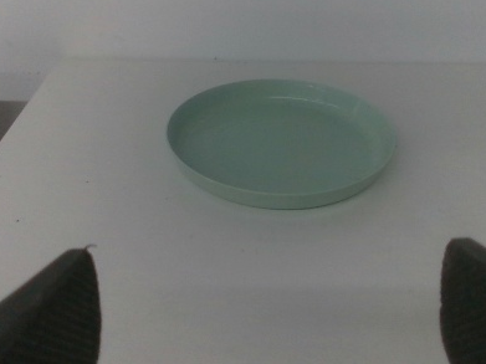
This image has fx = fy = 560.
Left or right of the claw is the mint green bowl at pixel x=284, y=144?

Hmm, right.

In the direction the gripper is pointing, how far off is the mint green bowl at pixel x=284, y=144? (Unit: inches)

Still 13.5 inches.

